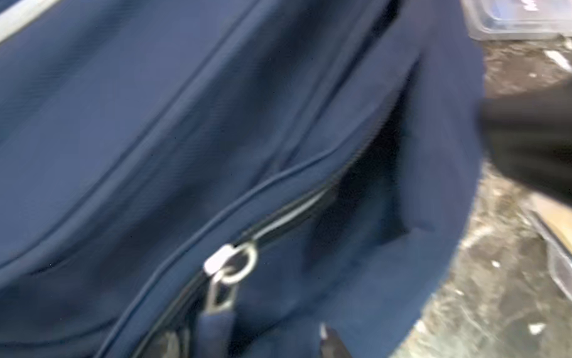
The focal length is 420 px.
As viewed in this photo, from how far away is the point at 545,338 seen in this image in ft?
0.634

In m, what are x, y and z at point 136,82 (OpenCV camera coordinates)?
(-0.038, -0.023, 0.101)

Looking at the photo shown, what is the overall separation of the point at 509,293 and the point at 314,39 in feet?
0.453

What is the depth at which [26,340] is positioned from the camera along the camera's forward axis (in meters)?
0.102

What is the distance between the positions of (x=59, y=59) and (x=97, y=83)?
0.038 feet

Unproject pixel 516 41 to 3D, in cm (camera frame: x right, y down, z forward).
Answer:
(12.2, -7.0, 23.0)

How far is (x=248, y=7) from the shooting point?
0.106 meters

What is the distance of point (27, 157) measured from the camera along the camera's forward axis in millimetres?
95

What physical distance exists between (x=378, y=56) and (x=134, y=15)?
0.071 m

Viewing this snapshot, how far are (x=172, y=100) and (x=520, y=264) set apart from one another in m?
0.168

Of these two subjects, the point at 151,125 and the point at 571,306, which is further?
the point at 571,306

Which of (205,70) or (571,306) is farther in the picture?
(571,306)

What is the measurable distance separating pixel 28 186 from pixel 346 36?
9.1 centimetres

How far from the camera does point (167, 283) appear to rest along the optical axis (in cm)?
9.2

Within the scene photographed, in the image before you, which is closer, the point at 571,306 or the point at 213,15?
the point at 213,15

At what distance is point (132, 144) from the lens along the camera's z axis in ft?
0.323

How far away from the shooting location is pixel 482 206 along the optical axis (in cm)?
20.1

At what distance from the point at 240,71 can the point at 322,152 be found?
0.030 meters

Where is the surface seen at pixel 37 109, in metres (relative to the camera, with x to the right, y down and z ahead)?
(-0.061, -0.016, 0.097)

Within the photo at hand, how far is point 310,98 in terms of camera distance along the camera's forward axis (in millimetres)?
116

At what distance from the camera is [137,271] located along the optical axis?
110 mm
